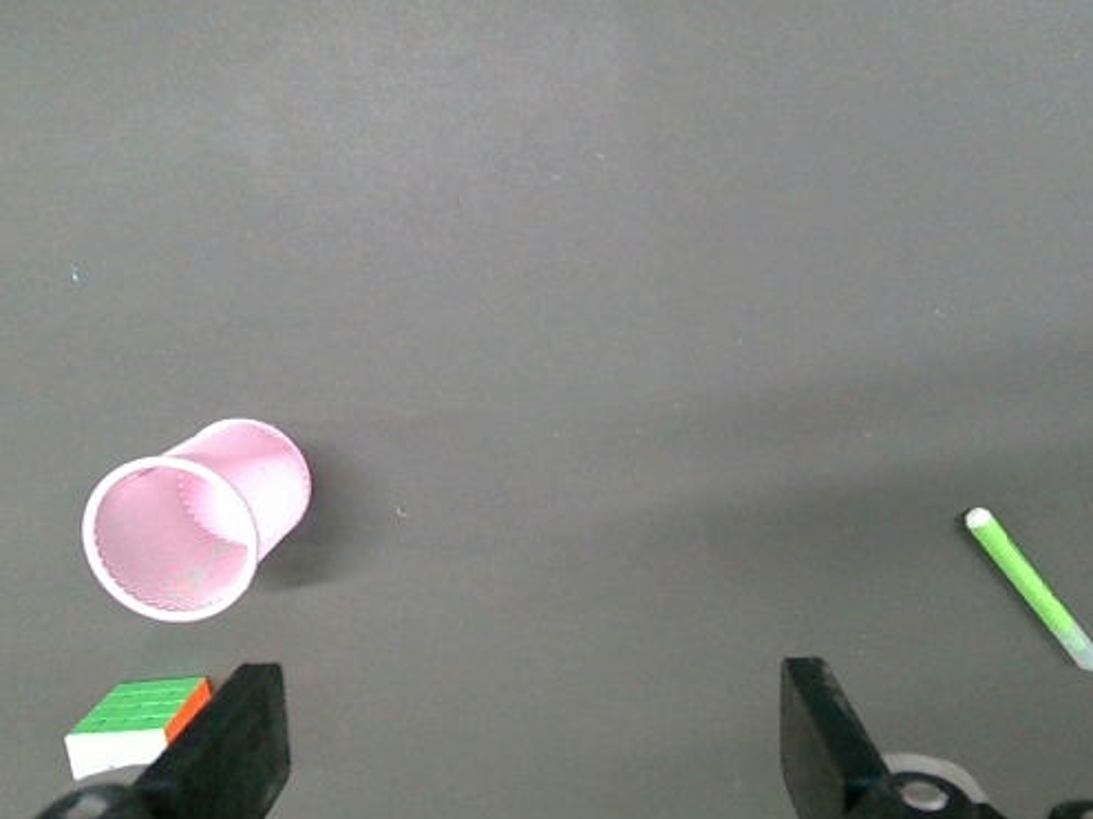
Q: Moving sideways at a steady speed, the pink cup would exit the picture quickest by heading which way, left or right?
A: left
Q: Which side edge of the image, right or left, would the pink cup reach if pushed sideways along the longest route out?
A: right
